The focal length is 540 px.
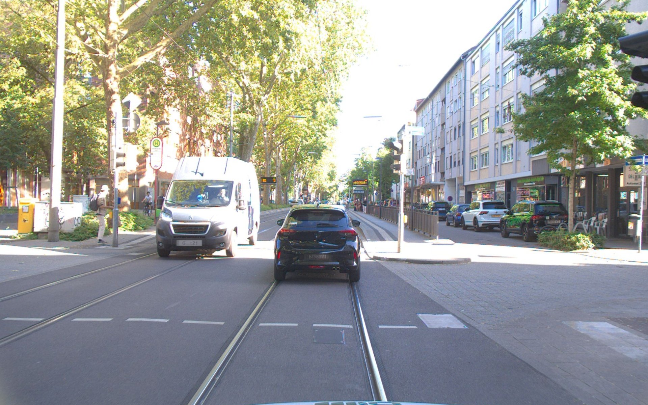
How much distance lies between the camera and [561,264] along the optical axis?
45.0 feet

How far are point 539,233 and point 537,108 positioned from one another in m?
4.55

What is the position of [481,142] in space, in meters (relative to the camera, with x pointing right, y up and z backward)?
(13.21, 4.69, -47.29)

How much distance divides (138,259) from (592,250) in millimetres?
14068

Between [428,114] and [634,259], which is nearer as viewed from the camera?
[634,259]

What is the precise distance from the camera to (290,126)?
248ft

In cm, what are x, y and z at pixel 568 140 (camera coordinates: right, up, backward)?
(880, 205, -2008)

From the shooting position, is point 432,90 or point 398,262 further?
point 432,90

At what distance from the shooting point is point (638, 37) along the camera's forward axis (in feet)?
18.9

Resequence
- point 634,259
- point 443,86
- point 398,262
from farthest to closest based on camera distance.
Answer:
point 443,86 → point 634,259 → point 398,262

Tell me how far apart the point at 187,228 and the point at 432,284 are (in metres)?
6.94

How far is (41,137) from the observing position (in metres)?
35.4

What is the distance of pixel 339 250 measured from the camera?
32.6 feet

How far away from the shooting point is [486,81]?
46040 millimetres

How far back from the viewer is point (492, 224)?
29.4 metres

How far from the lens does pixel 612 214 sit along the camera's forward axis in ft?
80.9

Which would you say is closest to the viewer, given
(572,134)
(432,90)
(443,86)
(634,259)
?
(634,259)

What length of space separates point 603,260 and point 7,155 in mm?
30159

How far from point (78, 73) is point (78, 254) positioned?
24925 millimetres

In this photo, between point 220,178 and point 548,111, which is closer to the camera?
point 220,178

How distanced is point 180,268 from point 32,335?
19.6 feet

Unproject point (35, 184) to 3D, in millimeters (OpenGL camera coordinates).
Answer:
(-27273, 1290, -50672)

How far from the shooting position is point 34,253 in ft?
47.9
